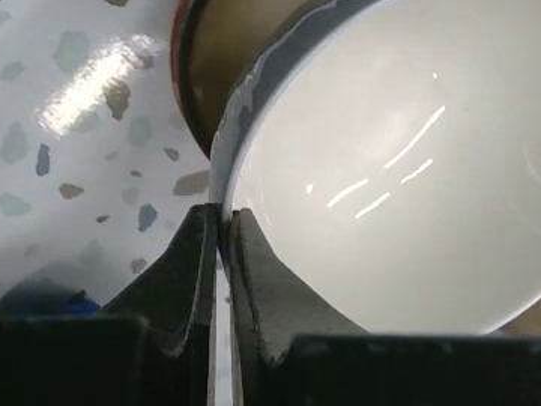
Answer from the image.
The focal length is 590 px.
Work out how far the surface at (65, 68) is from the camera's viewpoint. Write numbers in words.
twenty-five centimetres
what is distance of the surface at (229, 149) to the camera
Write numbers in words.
thirteen centimetres
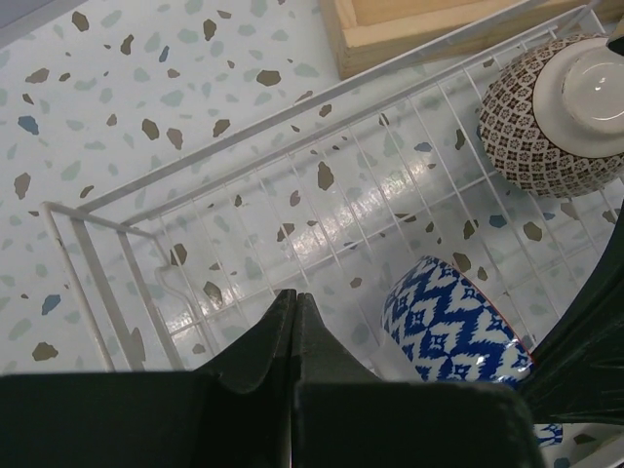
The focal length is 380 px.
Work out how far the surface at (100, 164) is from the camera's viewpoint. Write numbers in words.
thirty-two centimetres
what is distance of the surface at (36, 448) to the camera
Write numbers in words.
three centimetres
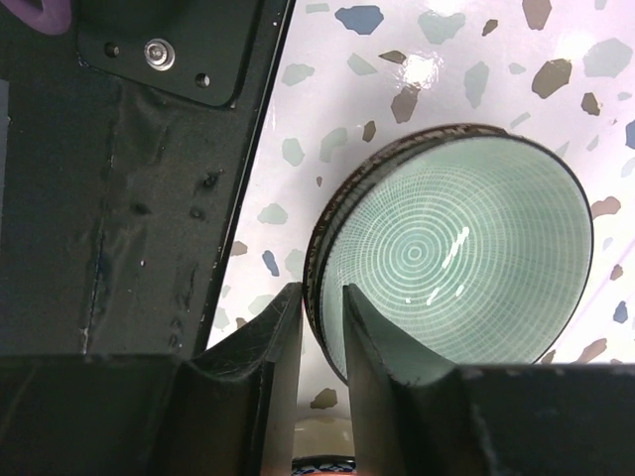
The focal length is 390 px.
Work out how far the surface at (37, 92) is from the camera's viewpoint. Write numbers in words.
eighteen centimetres
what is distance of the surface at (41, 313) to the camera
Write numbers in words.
twenty-two centimetres
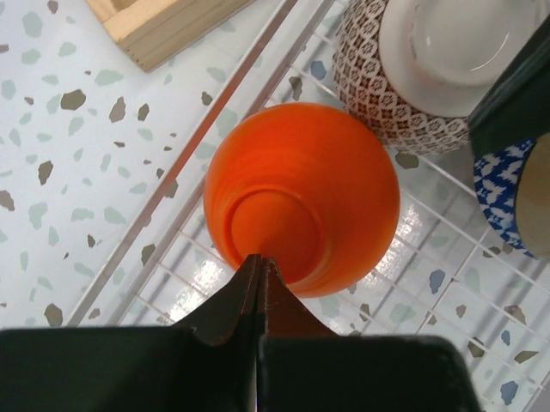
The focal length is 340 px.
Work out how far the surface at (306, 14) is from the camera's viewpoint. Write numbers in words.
twenty-six centimetres
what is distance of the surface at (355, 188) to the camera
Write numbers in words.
fifteen centimetres
